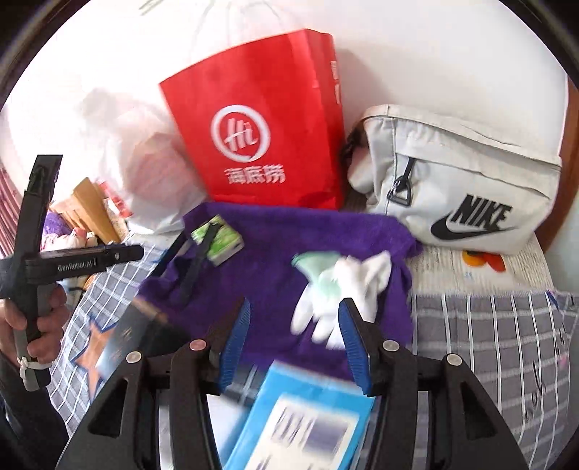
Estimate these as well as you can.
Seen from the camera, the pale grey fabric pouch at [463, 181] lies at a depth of 197 mm.
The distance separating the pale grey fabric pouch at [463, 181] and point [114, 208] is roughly 621 mm.
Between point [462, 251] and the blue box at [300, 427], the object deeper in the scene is point [462, 251].
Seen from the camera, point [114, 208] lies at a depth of 370 mm.
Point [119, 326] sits 203 mm from the camera.
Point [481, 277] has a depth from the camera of 222 mm.
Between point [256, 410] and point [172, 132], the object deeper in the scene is point [172, 132].
